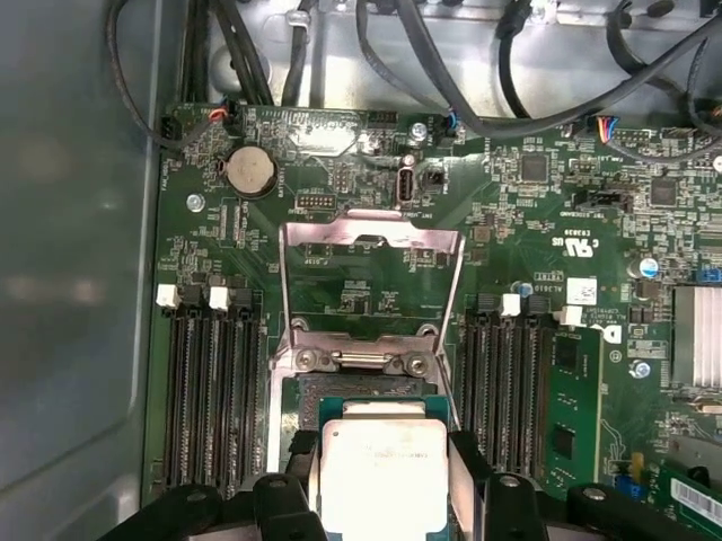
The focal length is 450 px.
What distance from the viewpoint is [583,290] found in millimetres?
194

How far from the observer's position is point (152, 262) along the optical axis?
190 millimetres

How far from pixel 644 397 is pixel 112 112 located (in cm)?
24.2

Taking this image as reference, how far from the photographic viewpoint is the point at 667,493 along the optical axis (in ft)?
0.541

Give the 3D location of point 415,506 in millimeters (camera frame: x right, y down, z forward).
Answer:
(20, 79, 152)

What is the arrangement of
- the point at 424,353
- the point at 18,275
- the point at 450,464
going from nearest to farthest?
the point at 18,275
the point at 450,464
the point at 424,353

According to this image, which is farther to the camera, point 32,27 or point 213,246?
point 213,246

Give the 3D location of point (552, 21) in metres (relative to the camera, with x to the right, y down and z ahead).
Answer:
(0.093, -0.122, 0.212)

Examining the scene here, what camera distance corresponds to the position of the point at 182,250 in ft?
0.628

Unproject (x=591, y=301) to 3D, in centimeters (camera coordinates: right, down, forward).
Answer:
(10.1, 1.1, 19.3)

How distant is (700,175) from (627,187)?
3.4 cm

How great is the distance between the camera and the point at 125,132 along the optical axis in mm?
168

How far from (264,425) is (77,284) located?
0.298 ft

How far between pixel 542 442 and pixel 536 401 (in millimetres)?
17

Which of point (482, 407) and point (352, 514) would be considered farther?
point (482, 407)

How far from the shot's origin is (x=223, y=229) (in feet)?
0.629

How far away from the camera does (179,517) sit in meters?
0.096

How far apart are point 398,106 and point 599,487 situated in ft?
0.557

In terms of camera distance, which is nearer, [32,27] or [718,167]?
[32,27]

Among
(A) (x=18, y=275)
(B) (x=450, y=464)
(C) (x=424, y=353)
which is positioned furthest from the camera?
(C) (x=424, y=353)

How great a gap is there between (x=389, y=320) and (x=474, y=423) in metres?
0.056

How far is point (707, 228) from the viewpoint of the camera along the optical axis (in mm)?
195

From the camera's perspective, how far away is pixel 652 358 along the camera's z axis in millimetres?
193
